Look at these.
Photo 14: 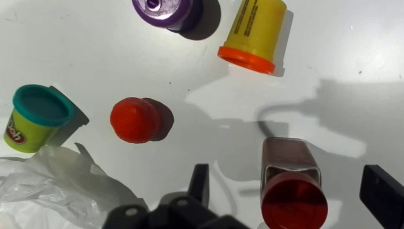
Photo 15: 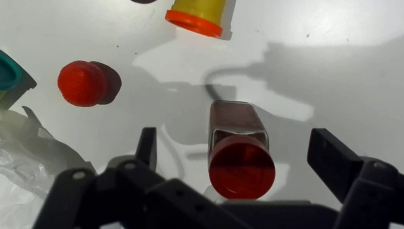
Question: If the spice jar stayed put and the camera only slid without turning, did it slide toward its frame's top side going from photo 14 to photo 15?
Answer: no

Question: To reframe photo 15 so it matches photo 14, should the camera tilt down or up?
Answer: up

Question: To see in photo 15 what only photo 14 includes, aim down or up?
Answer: up

